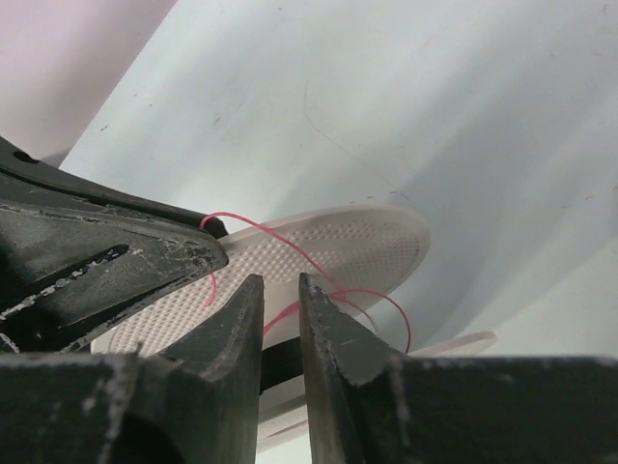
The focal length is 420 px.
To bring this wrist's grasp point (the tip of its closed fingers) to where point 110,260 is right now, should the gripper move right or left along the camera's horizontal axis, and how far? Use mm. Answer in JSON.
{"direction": "left", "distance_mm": 60}

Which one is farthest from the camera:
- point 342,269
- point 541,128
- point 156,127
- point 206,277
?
point 156,127

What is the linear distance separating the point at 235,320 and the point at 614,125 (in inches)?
11.73

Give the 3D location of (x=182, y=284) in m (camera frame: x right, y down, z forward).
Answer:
(-0.048, 0.020, 0.153)

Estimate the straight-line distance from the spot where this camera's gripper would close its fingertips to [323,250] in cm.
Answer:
3.0

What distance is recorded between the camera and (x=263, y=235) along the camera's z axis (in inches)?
6.13

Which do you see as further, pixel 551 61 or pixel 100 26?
pixel 100 26

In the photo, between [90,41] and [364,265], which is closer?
[364,265]

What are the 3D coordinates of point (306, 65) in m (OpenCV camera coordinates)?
(-0.003, -0.157, 0.392)

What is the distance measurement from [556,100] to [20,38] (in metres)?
0.552

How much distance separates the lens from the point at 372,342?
86 mm

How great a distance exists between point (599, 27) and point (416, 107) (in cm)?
12.6

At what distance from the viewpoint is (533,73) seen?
307mm

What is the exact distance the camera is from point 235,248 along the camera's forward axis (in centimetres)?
15.6

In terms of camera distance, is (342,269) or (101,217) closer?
(101,217)

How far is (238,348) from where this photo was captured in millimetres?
80

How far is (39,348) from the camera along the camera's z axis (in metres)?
0.143

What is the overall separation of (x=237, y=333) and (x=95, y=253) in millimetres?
81

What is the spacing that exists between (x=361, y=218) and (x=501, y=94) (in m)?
0.210

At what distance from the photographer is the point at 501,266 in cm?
29.6

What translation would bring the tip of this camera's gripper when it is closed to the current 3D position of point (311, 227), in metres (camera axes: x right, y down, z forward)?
(0.011, -0.019, 0.013)

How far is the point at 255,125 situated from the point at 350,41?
4.56 inches

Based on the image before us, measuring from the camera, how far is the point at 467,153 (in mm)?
317

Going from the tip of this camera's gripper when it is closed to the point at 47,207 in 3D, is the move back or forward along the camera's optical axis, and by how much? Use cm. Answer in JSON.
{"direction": "back", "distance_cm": 2.0}

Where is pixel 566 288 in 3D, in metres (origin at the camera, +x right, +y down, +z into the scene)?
(0.166, 0.037, 0.278)

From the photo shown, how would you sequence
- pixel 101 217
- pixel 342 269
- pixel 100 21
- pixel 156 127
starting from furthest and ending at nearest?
pixel 100 21, pixel 156 127, pixel 342 269, pixel 101 217

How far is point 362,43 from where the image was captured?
370 millimetres
